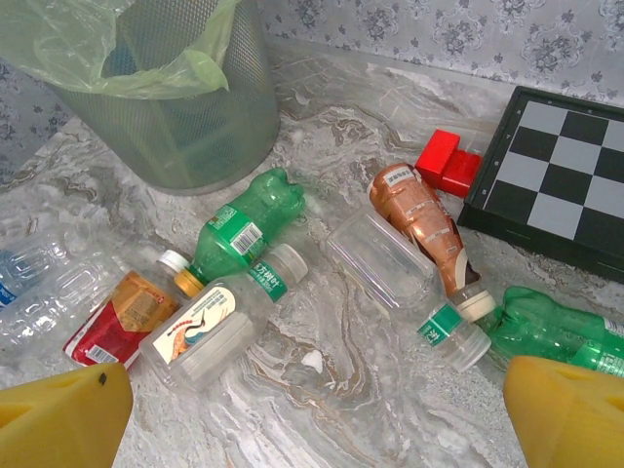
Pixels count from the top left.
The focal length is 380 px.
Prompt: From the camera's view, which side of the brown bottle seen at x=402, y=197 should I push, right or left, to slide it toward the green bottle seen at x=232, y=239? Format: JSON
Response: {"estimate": "right"}

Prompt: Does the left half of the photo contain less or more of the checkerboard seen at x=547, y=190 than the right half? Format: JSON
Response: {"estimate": "less"}

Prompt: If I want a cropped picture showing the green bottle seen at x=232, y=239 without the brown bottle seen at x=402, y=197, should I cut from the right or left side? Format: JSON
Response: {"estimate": "right"}

